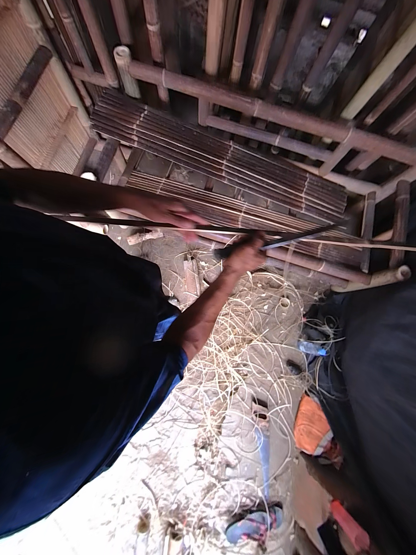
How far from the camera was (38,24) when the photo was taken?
2.768 ft

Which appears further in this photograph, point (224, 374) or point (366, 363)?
point (224, 374)

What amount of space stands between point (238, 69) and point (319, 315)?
1521mm

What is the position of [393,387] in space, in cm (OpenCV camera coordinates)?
(85.0, 50.4, 89.5)

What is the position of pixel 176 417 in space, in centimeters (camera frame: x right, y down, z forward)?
(-19.5, 86.6, 120.5)

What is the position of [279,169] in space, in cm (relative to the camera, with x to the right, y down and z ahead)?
(43.5, -65.8, 118.9)

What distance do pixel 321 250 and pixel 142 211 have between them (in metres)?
1.111

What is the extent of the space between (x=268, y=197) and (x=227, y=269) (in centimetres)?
90.1

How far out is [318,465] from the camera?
1103 millimetres

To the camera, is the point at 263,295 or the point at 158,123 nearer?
the point at 158,123

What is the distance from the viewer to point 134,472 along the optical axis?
1138 millimetres

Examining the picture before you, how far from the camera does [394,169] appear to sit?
4.110 ft

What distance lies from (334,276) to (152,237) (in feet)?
4.014

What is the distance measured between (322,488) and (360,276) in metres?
1.145

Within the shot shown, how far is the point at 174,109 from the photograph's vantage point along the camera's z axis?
122.1 centimetres

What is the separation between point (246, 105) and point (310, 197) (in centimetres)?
61.7

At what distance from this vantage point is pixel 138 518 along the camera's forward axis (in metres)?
1.074

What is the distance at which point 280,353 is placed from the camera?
131.4 centimetres

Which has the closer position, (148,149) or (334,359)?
(148,149)

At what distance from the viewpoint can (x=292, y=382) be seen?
126.8cm

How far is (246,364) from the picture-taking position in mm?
1275
